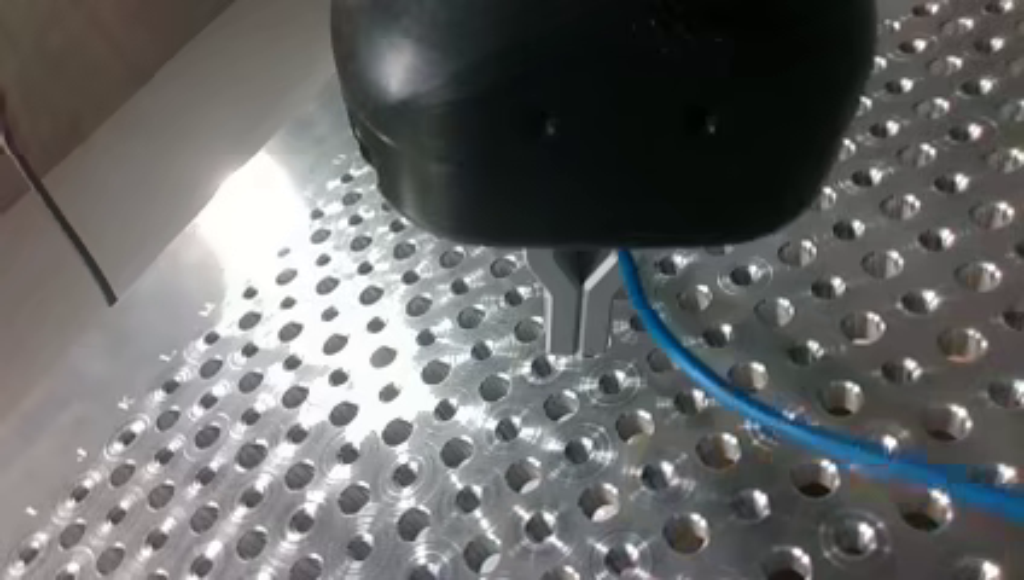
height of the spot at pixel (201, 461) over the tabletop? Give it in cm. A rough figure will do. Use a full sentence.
Relative to the tabletop, the height of the spot at pixel (201, 461) is 0 centimeters.

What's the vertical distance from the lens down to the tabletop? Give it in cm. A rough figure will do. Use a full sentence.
The camera is 15 centimeters above the tabletop.

